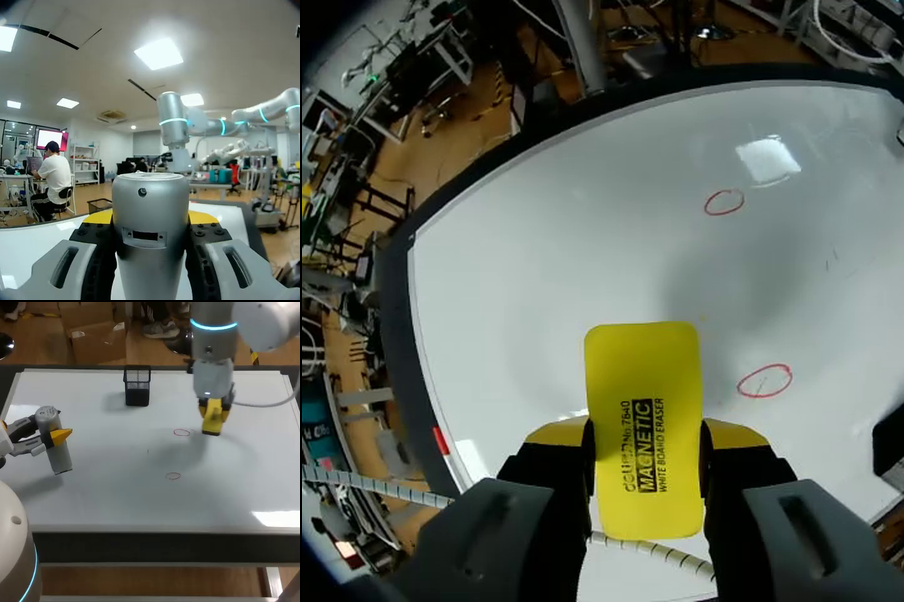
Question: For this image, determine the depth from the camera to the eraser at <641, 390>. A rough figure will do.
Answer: Around 10 cm.

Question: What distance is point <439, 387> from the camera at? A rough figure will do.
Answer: Around 26 cm.

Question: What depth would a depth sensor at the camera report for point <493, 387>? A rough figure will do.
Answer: Around 24 cm.

